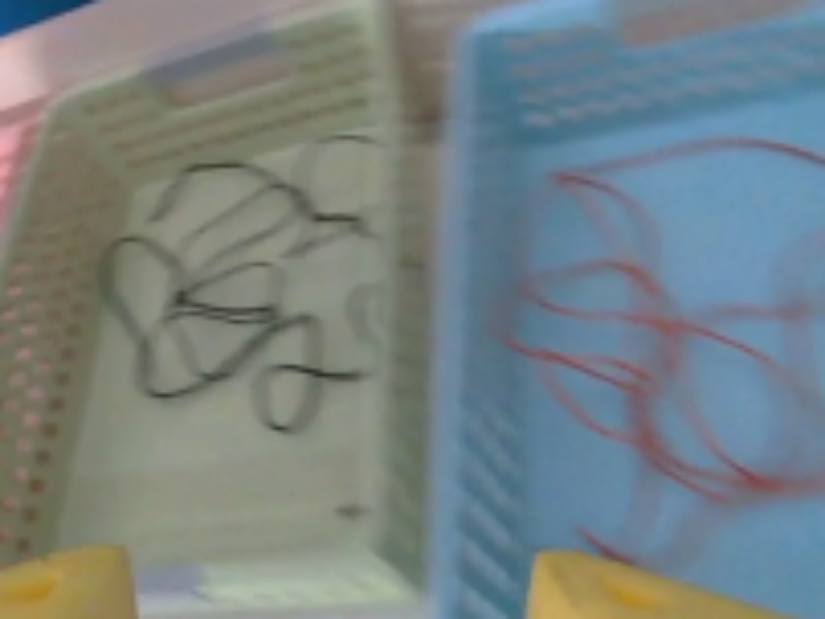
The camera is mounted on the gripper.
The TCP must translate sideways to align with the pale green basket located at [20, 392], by 15.2 cm left.
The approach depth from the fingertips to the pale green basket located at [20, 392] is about 28.2 cm.
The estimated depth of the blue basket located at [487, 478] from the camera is 29.9 cm.
